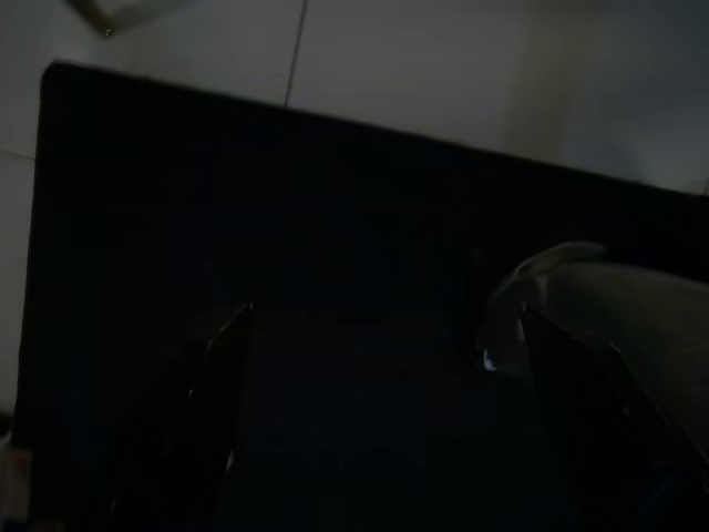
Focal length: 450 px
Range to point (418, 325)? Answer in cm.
61.2 cm

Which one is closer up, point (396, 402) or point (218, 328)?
point (218, 328)

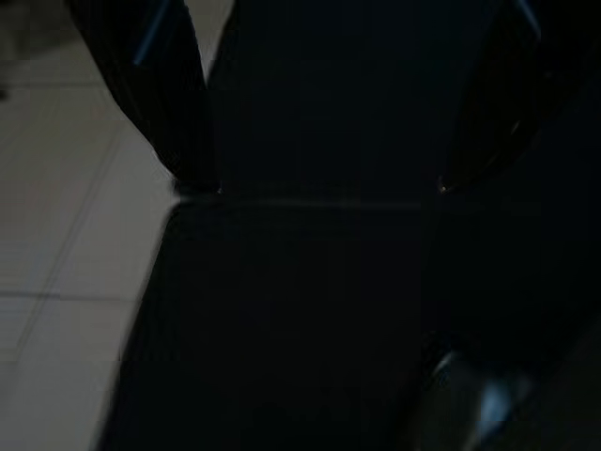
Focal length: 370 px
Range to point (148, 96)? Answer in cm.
7.2 cm

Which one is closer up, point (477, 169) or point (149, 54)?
point (149, 54)

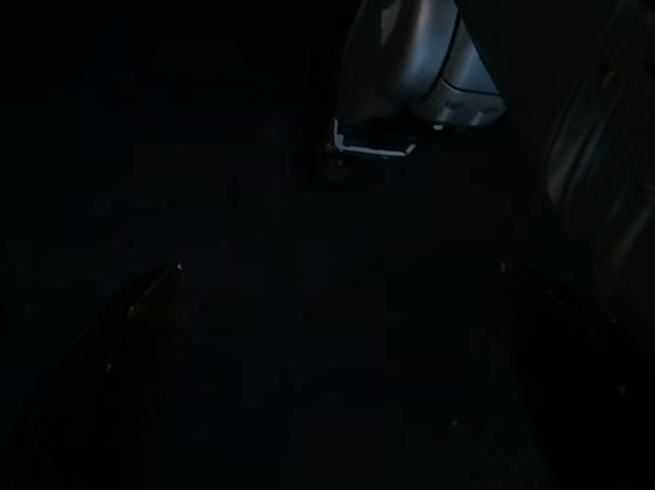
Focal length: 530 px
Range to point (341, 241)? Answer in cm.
56.5 cm

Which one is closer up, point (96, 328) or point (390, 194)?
point (96, 328)

